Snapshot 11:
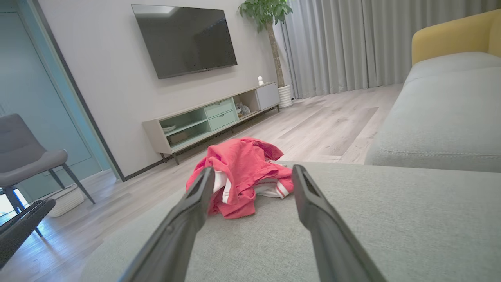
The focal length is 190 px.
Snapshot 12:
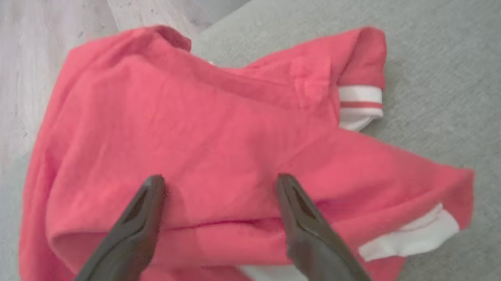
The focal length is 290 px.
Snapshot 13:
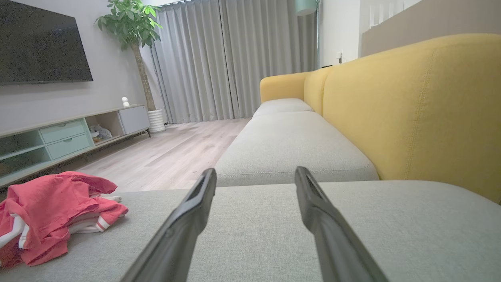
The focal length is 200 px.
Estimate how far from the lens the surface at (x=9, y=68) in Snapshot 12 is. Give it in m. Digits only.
1.1

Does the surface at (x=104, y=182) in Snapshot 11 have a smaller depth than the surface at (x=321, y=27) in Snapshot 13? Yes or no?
Yes.

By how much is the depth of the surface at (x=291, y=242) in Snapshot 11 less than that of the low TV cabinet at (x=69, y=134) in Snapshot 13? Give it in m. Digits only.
1.6

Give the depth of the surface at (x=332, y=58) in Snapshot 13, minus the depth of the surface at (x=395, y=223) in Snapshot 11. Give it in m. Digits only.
2.2

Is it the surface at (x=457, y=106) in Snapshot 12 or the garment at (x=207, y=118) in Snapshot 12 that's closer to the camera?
garment at (x=207, y=118) in Snapshot 12

